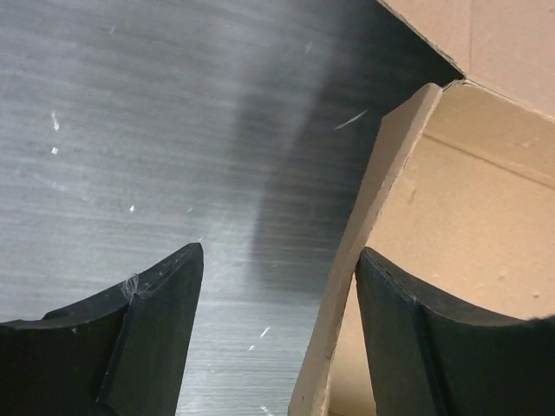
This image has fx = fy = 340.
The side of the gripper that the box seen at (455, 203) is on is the right.
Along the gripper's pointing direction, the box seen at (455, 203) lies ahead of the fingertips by 2 inches.
